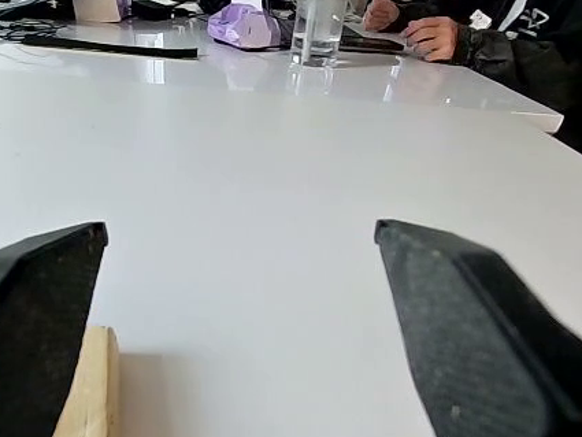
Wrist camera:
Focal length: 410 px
- Straight-line distance, pixel (510, 293) to pixel (14, 258) (cm)?
- approx 7.9 cm
- Does pixel (4, 155) fall at a range of less than 60 cm from the camera? Return a boolean.
- True
- From the camera's point of view, is pixel (14, 258) more than 3 cm away? Return a boolean.
- True
